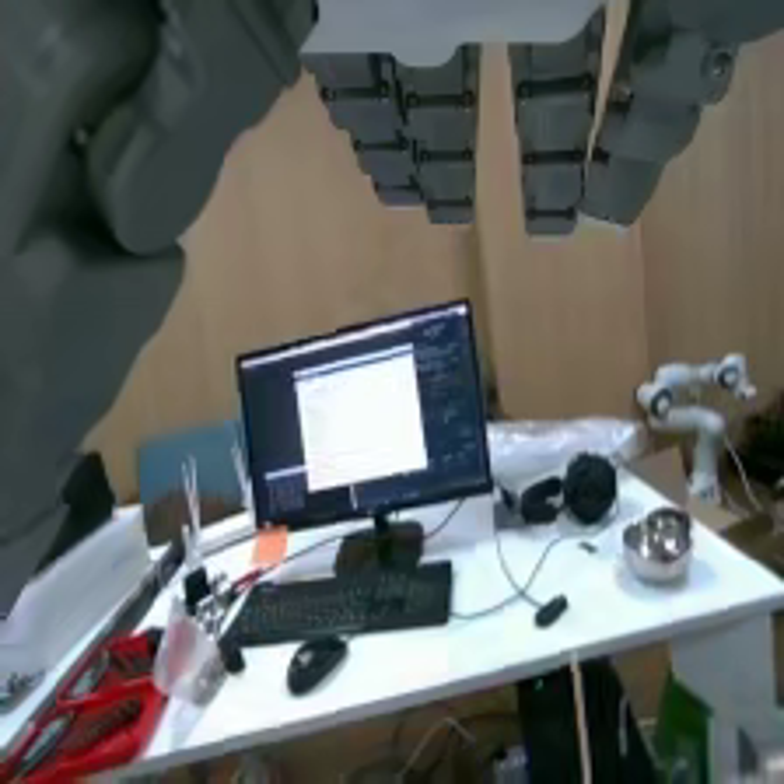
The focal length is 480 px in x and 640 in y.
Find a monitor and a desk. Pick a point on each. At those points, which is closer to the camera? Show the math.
Monitor: at (365, 421), depth ≈ 109.6 cm
Desk: at (491, 624), depth ≈ 82.3 cm
Compare the depths: 82.3 < 109.6
Closer to the camera: desk
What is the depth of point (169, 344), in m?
2.72
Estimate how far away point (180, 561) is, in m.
1.43
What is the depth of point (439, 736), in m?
1.64
